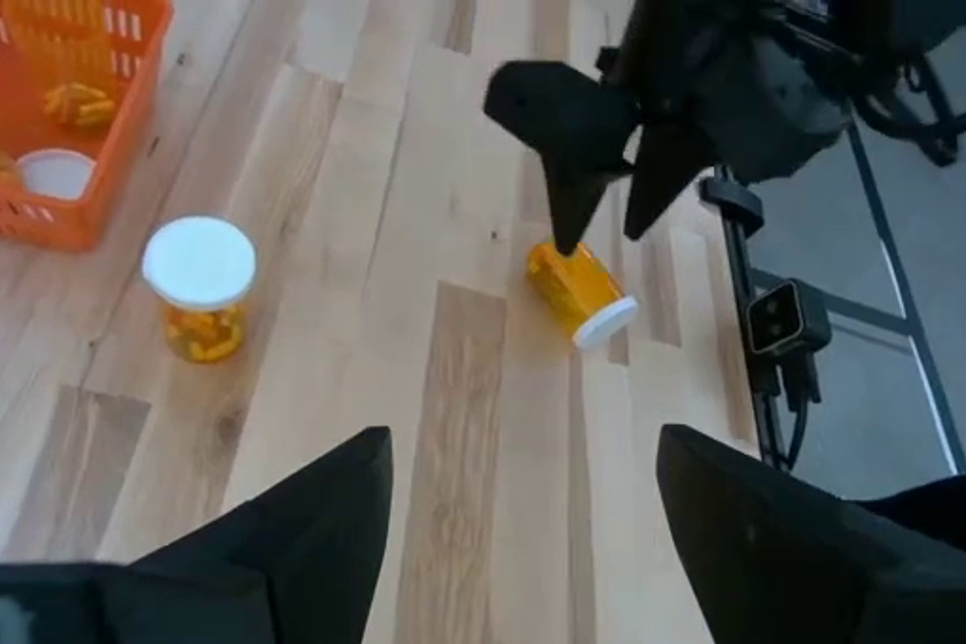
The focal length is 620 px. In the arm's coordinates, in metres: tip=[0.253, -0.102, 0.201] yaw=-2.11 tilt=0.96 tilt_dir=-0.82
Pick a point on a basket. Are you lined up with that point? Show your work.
Basket: at (14, 110)
Going straight down, the gripper lands at: (328, 618)
Offset right in the image ≈ -0.206 m
Offset up in the image ≈ 0.243 m
Image right, in the arm's axes = (cos(yaw), sin(yaw)) = (cos(-2.11), sin(-2.11)) = (-0.513, -0.858)
Image up, in the arm's axes = (-sin(yaw), cos(yaw)) = (0.858, -0.513)
Move = offset right × image right + offset up × image up = -0.206 × (-0.513, -0.858) + 0.243 × (0.858, -0.513) = (0.314, 0.052) m
Goal = tip + move = (0.253, -0.102) + (0.314, 0.052) = (0.567, -0.050) m
Length of the move = √(0.314² + 0.052²) = 0.318 m
Lined up (within 0.02 m)? 0.318 ≥ 0.02, so no
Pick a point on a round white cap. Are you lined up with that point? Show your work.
Round white cap: at (612, 319)
Going straight down, the gripper lands at: (328, 618)
Offset right in the image ≈ 0.141 m
Offset up in the image ≈ 0.169 m
Image right, in the arm's axes = (cos(yaw), sin(yaw)) = (cos(-2.11), sin(-2.11)) = (-0.513, -0.858)
Image up, in the arm's axes = (-sin(yaw), cos(yaw)) = (0.858, -0.513)
Move = offset right × image right + offset up × image up = 0.141 × (-0.513, -0.858) + 0.169 × (0.858, -0.513) = (0.073, -0.208) m
Goal = tip + move = (0.253, -0.102) + (0.073, -0.208) = (0.326, -0.310) m
Length of the move = √(0.073² + (-0.208)²) = 0.220 m
Lined up (within 0.02 m)? 0.220 ≥ 0.02, so no
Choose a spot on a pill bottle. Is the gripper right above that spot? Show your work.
Pill bottle: at (199, 256)
Going straight down, the gripper lands at: (328, 618)
Offset right in the image ≈ -0.085 m
Offset up in the image ≈ 0.130 m
Image right, in the arm's axes = (cos(yaw), sin(yaw)) = (cos(-2.11), sin(-2.11)) = (-0.513, -0.858)
Image up, in the arm's axes = (-sin(yaw), cos(yaw)) = (0.858, -0.513)
Move = offset right × image right + offset up × image up = -0.085 × (-0.513, -0.858) + 0.130 × (0.858, -0.513) = (0.155, 0.006) m
Goal = tip + move = (0.253, -0.102) + (0.155, 0.006) = (0.408, -0.096) m
Length of the move = √(0.155² + 0.006²) = 0.155 m
Lined up (within 0.02 m)? 0.155 ≥ 0.02, so no
